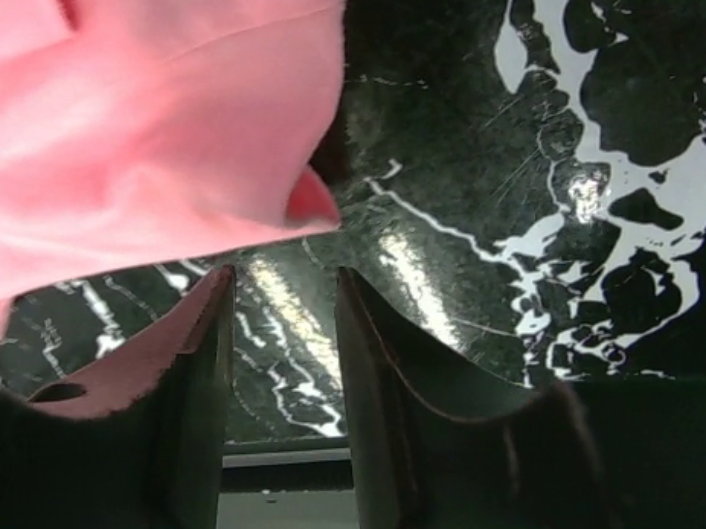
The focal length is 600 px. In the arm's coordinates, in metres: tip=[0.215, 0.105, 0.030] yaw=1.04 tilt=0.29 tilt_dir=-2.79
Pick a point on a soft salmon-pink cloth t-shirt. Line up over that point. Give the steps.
Soft salmon-pink cloth t-shirt: at (67, 37)
Where the gripper would land: (304, 213)
Offset right in the picture ~ -0.050 m
Offset up in the picture ~ 0.055 m
Picture right, in the arm's axes = (cos(yaw), sin(yaw)) = (cos(1.04), sin(1.04)) = (0.506, 0.862)
Picture up, in the arm's axes = (-sin(yaw), cos(yaw)) = (-0.862, 0.506)
Move = offset right * picture right + offset up * picture up = -0.050 * (0.506, 0.862) + 0.055 * (-0.862, 0.506) = (-0.073, -0.015) m
Goal = tip + move = (0.215, 0.105) + (-0.073, -0.015) = (0.142, 0.090) m
Distance to move = sqrt((-0.073)**2 + (-0.015)**2) = 0.075 m
Already lined up (within 0.02 m)? 0.075 >= 0.02, so no
